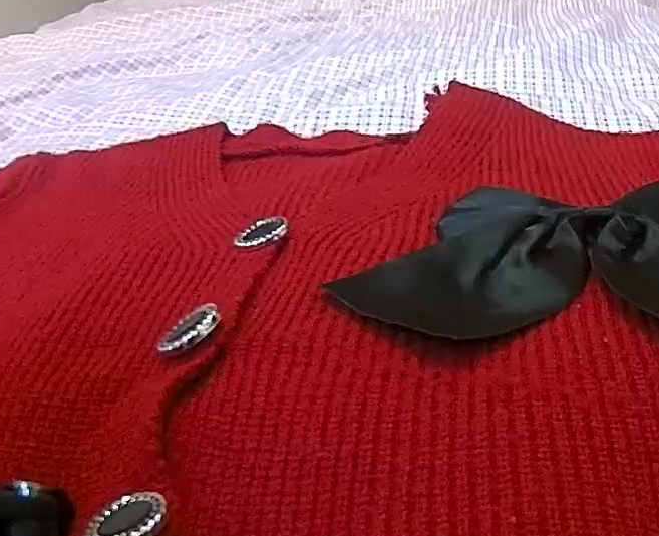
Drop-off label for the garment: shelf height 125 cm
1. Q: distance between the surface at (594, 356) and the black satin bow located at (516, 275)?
0.047 m
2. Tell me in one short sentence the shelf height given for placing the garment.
The shelf height given for the garment is 125 cm.
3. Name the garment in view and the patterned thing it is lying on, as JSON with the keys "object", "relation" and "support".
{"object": "red knitted cardigan", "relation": "on", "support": "checked cloth"}
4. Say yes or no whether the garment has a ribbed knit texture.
Yes, it is ribbed.
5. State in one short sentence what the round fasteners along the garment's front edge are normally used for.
Buttons are normally used to fasten the two sides of a garment together.
